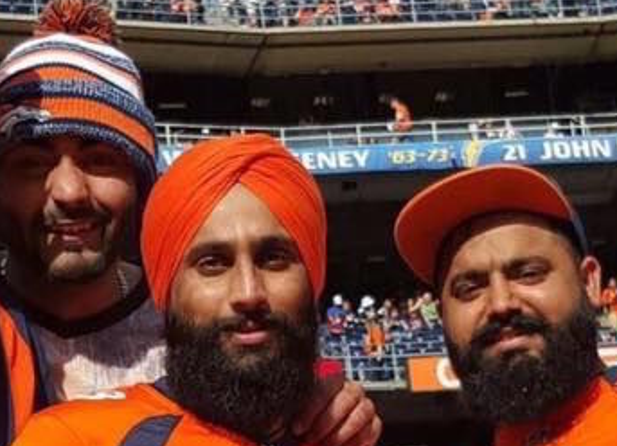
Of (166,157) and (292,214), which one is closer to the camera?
(292,214)

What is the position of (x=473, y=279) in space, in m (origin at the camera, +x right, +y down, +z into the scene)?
(0.45, 0.15, 3.71)

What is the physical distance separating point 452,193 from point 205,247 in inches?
37.0

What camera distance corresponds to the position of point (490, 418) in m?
3.64

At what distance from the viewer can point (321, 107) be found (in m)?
24.8

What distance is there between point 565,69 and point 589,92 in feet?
2.02

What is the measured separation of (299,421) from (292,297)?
11.4 inches

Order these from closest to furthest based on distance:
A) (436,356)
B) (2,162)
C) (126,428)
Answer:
(126,428)
(2,162)
(436,356)

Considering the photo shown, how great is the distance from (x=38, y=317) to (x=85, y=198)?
1.20ft

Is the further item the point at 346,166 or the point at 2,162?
the point at 346,166

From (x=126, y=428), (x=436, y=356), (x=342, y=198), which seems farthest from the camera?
(x=342, y=198)

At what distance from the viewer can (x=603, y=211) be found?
24198mm

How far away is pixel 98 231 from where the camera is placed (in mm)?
3622

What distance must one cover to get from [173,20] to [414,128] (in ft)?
14.8

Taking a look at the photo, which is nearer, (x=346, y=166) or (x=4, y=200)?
(x=4, y=200)

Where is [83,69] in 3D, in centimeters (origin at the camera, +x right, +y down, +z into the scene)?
(-61, -42, 373)

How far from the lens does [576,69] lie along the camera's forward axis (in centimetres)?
2524

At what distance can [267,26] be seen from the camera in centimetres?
2332

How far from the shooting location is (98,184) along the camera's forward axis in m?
3.65

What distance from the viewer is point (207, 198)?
302cm

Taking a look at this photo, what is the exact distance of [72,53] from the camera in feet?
12.4

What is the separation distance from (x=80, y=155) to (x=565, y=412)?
4.77 feet

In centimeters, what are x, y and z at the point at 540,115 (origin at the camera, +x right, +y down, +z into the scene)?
(402, -185, 2384)
